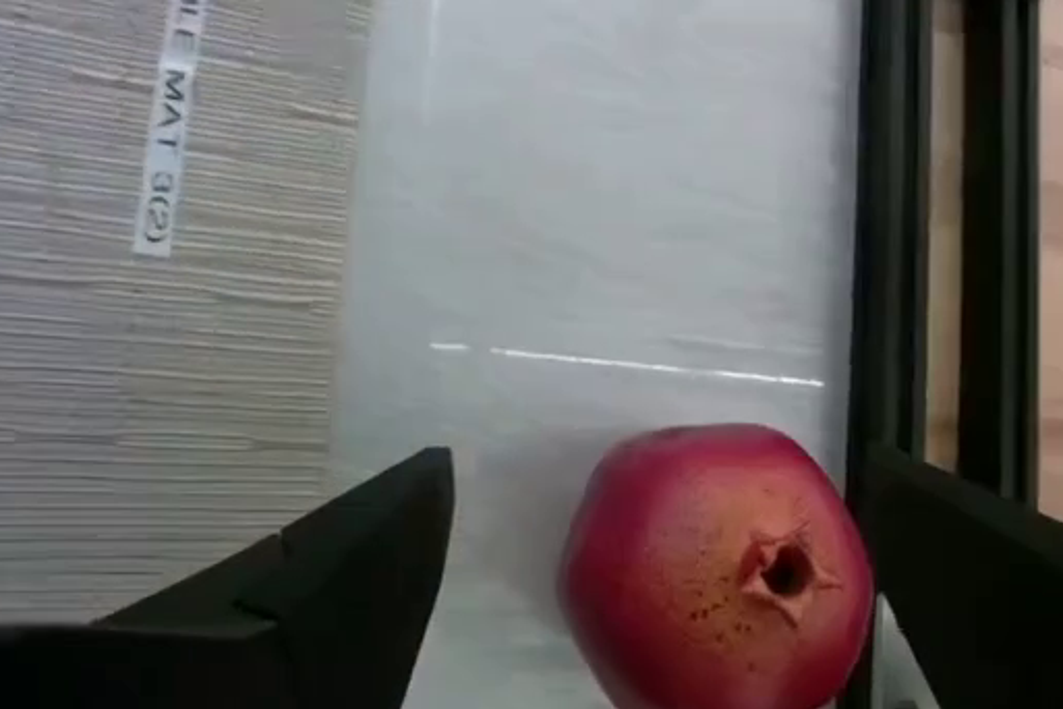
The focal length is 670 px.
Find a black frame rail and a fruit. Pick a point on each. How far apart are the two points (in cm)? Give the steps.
Black frame rail: at (892, 312), depth ≈ 25.2 cm
Fruit: at (715, 581), depth ≈ 15.5 cm
Difference across the image ≈ 10.9 cm
Depth difference = 25.2 - 15.5 = 9.7 cm
Distance = sqrt(difference across the image^2 + depth difference^2) = sqrt(10.9^2 + 9.7^2) = 14.6 cm
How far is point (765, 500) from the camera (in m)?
0.165
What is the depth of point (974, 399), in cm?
27.0
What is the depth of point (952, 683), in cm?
8.3
